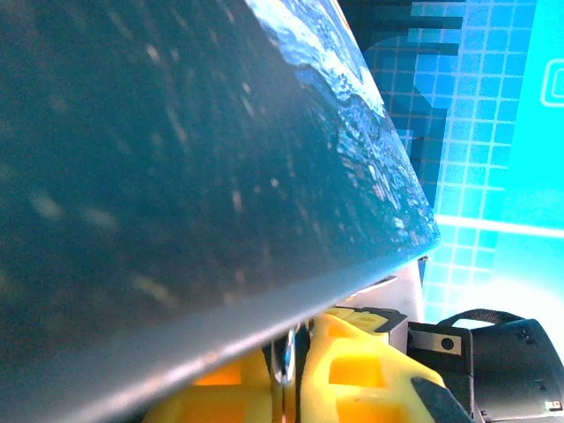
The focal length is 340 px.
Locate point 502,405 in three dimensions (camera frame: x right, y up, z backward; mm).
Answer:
(132, -116, -203)

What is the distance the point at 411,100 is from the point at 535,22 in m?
0.221

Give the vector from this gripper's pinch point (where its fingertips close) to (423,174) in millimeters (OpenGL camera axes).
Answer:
(251, 99, -516)

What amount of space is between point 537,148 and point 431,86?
0.203 m

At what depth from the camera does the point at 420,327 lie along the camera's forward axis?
18.7 centimetres

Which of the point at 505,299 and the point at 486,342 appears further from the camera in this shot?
the point at 505,299

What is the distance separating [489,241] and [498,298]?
10.2 centimetres

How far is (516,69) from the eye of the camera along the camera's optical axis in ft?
1.855

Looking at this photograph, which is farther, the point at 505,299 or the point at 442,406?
the point at 505,299

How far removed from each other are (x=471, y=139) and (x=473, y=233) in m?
0.165

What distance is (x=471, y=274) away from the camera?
606mm

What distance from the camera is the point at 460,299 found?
0.614 m

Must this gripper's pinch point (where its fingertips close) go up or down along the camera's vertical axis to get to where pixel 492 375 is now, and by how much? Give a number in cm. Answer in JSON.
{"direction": "down", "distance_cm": 6.6}

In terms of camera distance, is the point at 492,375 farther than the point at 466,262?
No

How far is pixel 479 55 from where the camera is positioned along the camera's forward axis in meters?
0.574

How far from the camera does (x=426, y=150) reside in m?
0.605

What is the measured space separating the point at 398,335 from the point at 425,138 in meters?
0.529

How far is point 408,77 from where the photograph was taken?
0.599 m

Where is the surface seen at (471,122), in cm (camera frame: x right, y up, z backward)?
(32.7, 15.2, -58.6)

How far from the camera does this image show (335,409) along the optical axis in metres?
0.057

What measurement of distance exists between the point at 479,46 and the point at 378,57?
16.6 centimetres

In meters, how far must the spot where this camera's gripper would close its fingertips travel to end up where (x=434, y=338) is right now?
0.123

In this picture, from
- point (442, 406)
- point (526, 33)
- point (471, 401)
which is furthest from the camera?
point (526, 33)

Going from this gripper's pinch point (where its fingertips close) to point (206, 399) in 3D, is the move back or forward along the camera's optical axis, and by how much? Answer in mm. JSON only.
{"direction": "back", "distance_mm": 35}

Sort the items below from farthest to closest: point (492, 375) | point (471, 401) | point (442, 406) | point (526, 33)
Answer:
point (526, 33), point (492, 375), point (471, 401), point (442, 406)

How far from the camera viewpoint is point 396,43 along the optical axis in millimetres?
597

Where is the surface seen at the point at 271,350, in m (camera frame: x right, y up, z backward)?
(-0.002, -0.028, -0.069)
